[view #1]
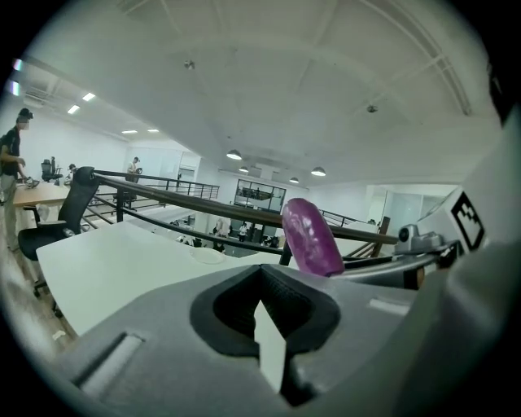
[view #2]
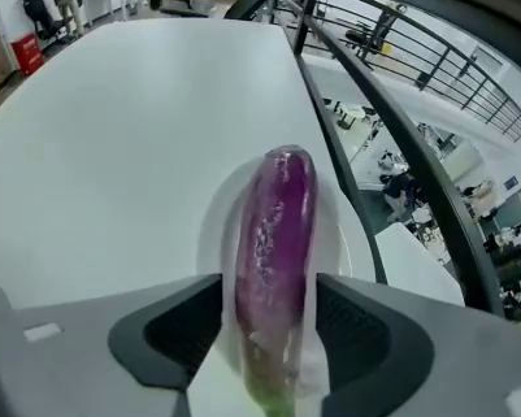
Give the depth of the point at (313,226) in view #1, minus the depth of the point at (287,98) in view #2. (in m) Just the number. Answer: -0.136
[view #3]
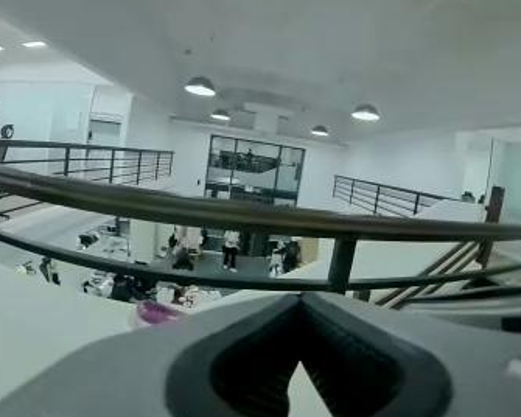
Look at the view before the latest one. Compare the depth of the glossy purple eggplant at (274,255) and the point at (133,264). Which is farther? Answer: point at (133,264)
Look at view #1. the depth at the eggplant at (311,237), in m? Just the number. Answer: 0.122
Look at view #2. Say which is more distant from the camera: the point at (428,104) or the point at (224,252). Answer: point at (428,104)
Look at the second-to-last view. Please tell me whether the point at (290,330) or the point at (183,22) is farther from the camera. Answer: point at (183,22)
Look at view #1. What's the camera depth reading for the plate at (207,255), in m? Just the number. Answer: 0.551
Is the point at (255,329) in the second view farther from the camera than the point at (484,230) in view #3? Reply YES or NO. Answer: NO
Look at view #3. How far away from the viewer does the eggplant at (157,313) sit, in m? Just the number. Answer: 0.494
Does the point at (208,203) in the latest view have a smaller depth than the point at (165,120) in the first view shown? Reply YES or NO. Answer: YES
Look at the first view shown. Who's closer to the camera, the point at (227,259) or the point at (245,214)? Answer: point at (227,259)
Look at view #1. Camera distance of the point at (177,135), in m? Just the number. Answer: 2.777
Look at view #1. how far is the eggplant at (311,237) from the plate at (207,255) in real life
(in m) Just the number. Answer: 0.570
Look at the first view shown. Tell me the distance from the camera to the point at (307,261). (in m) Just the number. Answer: 0.121
